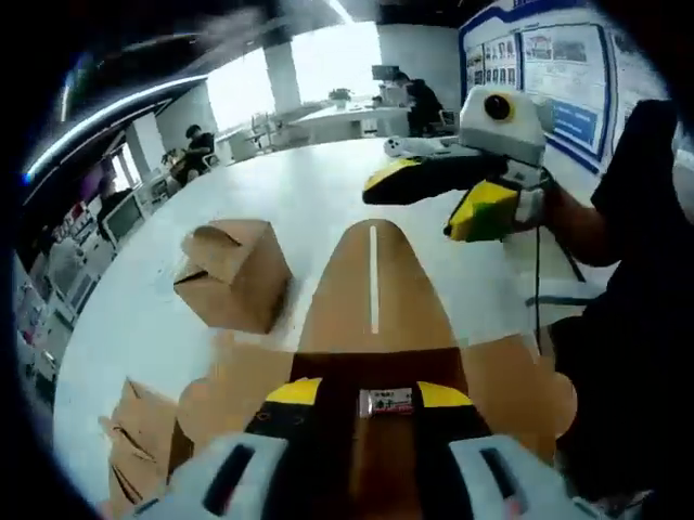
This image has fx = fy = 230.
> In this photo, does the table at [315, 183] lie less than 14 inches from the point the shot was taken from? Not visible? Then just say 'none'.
Nope
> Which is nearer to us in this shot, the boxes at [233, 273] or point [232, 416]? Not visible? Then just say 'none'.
Point [232, 416]
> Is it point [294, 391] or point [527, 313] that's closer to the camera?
Point [294, 391]
